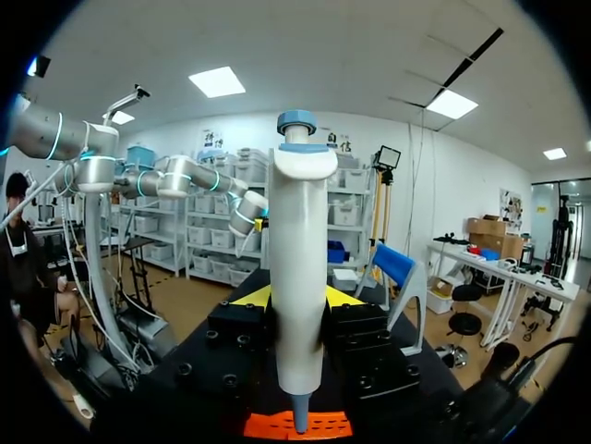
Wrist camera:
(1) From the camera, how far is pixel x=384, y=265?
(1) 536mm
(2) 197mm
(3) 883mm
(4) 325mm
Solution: 1
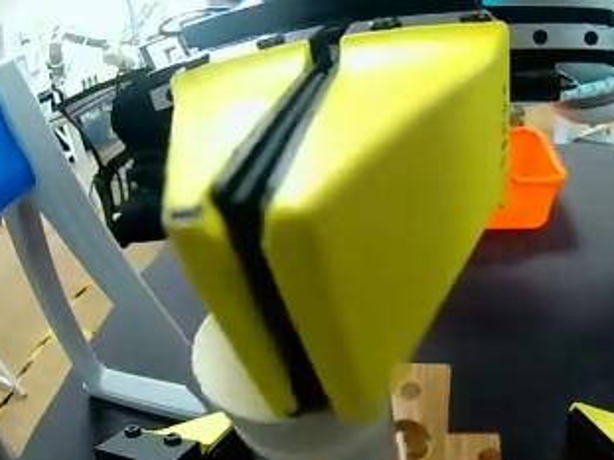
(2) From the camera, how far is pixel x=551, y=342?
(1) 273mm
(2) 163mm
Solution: 1
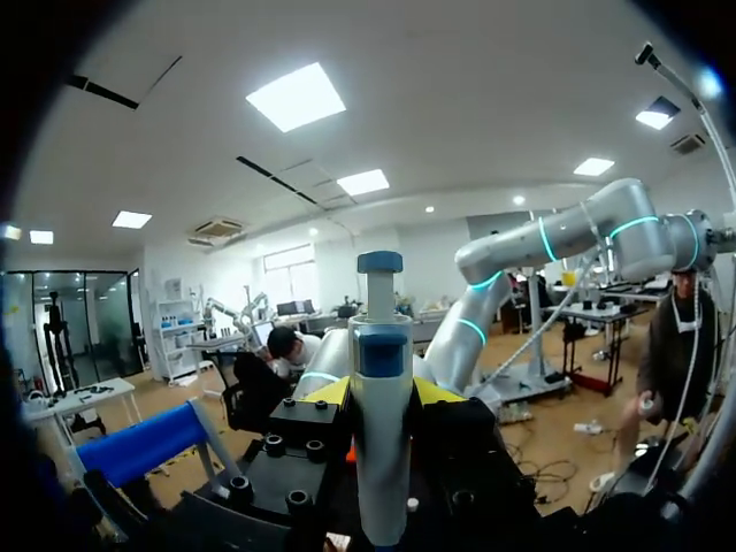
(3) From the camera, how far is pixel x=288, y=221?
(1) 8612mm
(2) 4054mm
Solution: 2
